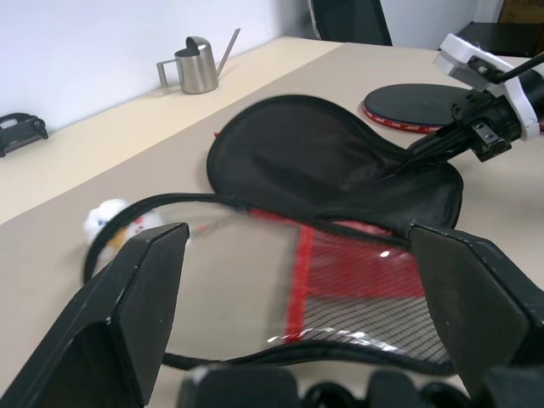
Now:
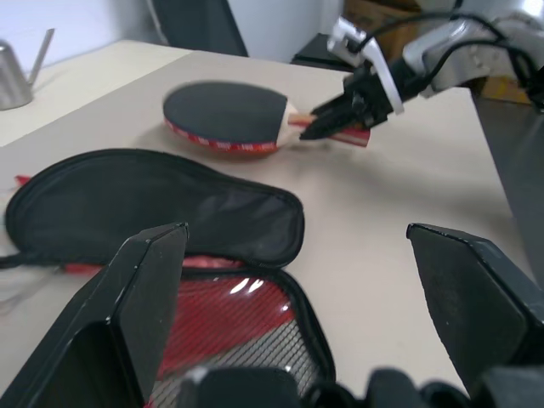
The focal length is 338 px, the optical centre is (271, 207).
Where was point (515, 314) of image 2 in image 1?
on the gripper
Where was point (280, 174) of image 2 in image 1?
hidden
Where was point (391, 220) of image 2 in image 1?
out of view
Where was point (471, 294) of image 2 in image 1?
on the gripper
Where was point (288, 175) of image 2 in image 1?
hidden
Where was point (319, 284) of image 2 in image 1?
hidden
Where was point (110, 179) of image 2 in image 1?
[284, 145]
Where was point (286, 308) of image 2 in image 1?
hidden
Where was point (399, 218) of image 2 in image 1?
out of view
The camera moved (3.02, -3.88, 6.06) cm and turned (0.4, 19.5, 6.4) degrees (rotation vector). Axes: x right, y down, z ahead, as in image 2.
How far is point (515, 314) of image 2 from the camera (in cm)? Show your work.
Match in image 1: it moves with the camera, so can't triangulate
Estimated depth ~ 6.0 cm
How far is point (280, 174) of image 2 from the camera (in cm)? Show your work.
Match in image 1: hidden, so can't triangulate
Estimated depth ~ 37.3 cm
